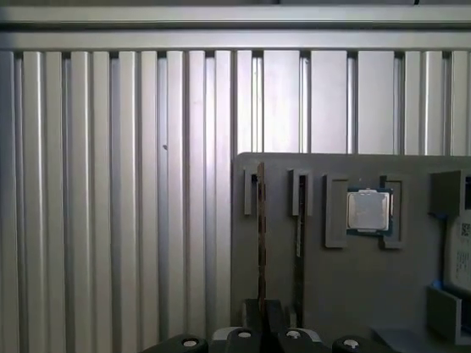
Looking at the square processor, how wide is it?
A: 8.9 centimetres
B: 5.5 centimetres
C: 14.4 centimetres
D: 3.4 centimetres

D: 3.4 centimetres

